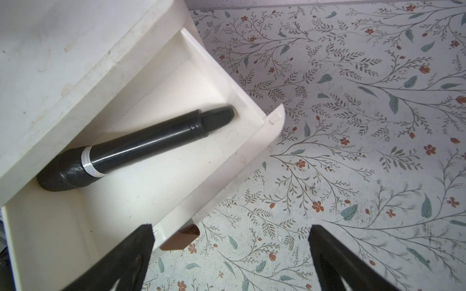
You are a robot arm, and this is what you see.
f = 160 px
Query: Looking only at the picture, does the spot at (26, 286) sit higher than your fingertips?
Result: No.
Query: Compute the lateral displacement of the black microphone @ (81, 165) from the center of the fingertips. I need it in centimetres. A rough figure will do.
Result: 17 cm left.
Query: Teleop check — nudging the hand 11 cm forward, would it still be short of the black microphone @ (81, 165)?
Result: No.
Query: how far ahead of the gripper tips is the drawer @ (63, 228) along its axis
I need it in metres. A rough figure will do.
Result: 0.06 m.
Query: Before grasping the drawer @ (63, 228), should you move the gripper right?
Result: No.
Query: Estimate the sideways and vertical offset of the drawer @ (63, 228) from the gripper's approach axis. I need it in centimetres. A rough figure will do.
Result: 19 cm left; 7 cm down.
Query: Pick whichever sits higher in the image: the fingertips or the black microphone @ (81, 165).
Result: The black microphone @ (81, 165).
